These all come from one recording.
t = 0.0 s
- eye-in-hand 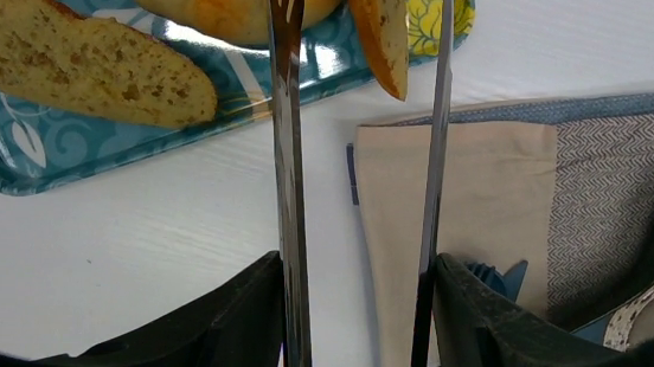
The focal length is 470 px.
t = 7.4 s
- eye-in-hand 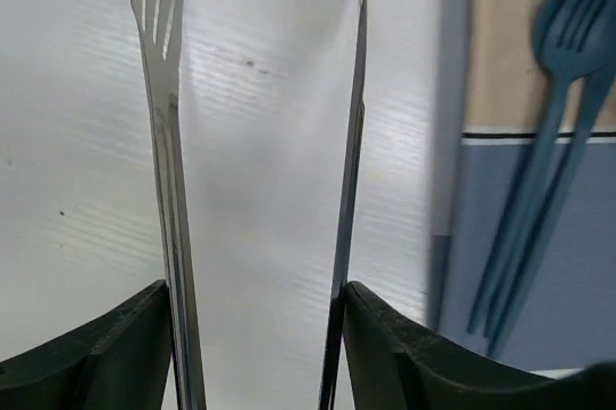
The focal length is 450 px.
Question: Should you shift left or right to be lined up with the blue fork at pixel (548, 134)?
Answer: right

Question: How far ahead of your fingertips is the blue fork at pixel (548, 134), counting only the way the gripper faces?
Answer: around 3.5 inches

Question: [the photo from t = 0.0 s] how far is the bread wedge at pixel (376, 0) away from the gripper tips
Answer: around 4.1 inches

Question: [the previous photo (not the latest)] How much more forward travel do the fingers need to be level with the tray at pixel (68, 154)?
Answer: around 3.6 inches

